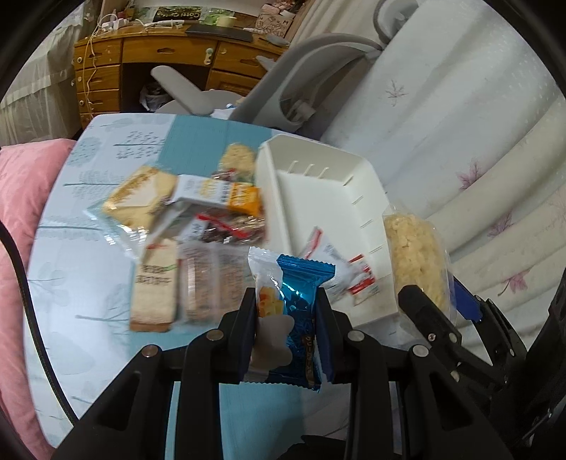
Input: How far does the spot at <411, 393> lie from the point of view of this shot in centimeters?
Output: Roughly 4.9 centimetres from the viewpoint.
Input: What's the depth to the spot at <110, 152> in centimeters?
Output: The spot at <110, 152> sits about 29.3 centimetres away.
Input: how about the white tray at <318, 198>, is it farther than 30 centimetres from the camera
Output: yes
